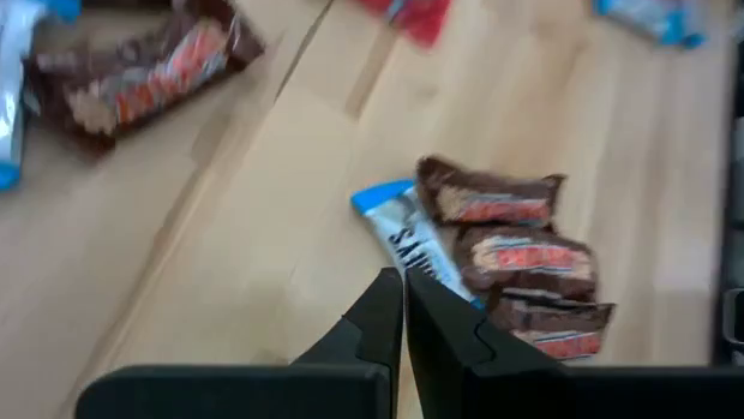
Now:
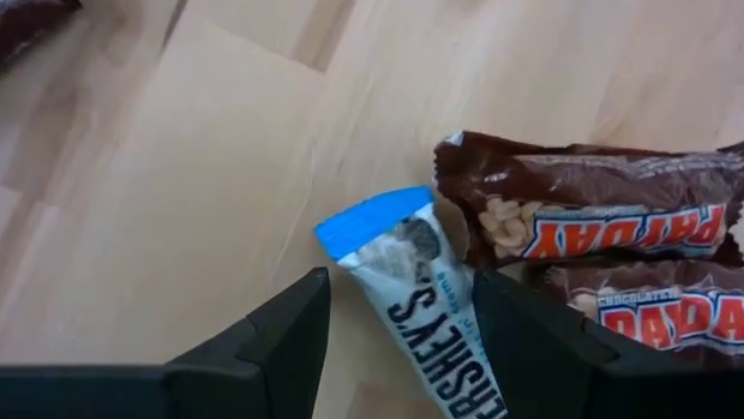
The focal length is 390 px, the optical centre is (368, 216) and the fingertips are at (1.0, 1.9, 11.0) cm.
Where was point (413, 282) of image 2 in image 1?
[402, 224]
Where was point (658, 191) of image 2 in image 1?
[517, 190]
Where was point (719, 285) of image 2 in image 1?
[547, 240]
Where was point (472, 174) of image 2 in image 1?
[433, 175]
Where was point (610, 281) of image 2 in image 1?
[498, 233]
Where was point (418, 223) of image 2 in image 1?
[405, 198]
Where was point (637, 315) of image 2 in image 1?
[511, 251]
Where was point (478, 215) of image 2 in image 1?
[435, 197]
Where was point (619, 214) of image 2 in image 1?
[500, 199]
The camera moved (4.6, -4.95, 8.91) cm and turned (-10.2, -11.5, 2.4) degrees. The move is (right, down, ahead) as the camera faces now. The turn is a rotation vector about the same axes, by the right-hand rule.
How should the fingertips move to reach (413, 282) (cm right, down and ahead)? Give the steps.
In image 1: (402, 224)
Lens distortion: small
Corrected for the turn = (402, 224) rotated by (10.2, 11.5, -2.4) degrees = (483, 150)
Disparity in y = 150 − 282 = -132 px
Pixels from centre = 150 − 216 = -66 px
Depth = (focal length × move down − pixels from centre × move ahead) / disparity = (390 × (-4.95) − (-66) × 8.91) / (-132) = (-1930.5 − (-588.06)) / (-132) = -1342.44 / (-132) = 10.2 cm
Right of the camera = (x − centre x) × depth / focal length = (413 − 368) × 10.2 / 390 = 1.2 cm
Down from the camera = (y − centre y) × depth / focal length = (282 − 216) × 10.2 / 390 = 1.7 cm
From the fingertips = (right, down, depth) − fingertips = (1.2, 1.7, 10.2) − (1.0, 1.9, 11.0) = (0.2, -0.2, -0.8) cm
Between the fingers? yes
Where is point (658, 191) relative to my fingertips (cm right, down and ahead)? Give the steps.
In image 1: (517, 190)
Lens distortion: small
Corrected for the turn = (517, 190) rotated by (10.2, 11.5, -2.4) degrees = (620, 103)
Disparity in y = 103 − 191 = -88 px
Pixels from centre = 103 − 216 = -113 px
Depth = (focal length × move down − pixels from centre × move ahead) / disparity = (390 × (-4.95) − (-113) × 8.91) / (-88) = (-1930.5 − (-1006.83)) / (-88) = -923.67 / (-88) = 10.5 cm
Right of the camera = (x − centre x) × depth / focal length = (658 − 368) × 10.5 / 390 = 7.8 cm
Down from the camera = (y − centre y) × depth / focal length = (191 − 216) × 10.5 / 390 = -0.7 cm
From the fingertips = (right, down, depth) − fingertips = (7.8, -0.7, 10.5) − (1.0, 1.9, 11.0) = (6.8, -2.6, -0.5) cm
Between the fingers? no
